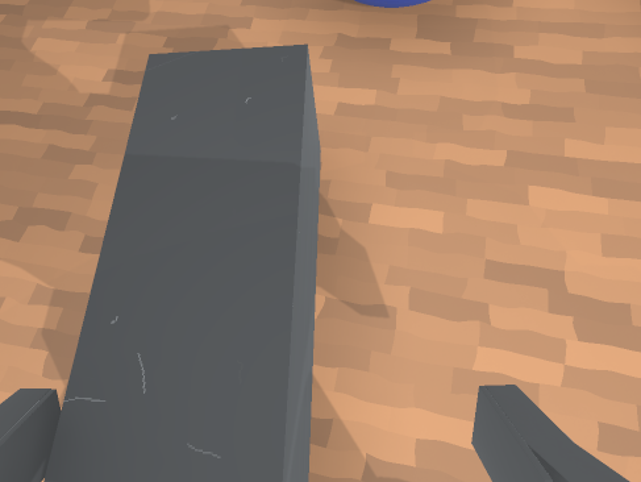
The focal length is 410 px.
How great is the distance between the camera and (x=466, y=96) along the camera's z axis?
20.0cm

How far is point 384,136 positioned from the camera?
0.194 metres

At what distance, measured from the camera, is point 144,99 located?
0.137 m

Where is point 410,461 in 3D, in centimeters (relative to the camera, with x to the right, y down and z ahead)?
(3.0, 7.5, 13.8)

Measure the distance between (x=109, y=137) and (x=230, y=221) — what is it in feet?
0.433

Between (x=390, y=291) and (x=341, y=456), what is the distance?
0.063m

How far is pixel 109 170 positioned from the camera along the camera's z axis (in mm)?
199

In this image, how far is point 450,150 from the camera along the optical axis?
0.188 m

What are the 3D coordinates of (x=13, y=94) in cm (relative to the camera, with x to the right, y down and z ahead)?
(-17.0, -8.1, 22.6)

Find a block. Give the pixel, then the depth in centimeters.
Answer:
[196, 336], 10.2 centimeters

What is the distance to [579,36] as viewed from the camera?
210 mm

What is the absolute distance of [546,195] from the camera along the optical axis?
0.175 m

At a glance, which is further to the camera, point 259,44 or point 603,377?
point 259,44

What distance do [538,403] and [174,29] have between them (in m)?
0.255

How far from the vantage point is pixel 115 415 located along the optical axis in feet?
0.313

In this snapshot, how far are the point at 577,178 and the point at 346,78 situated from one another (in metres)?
0.114
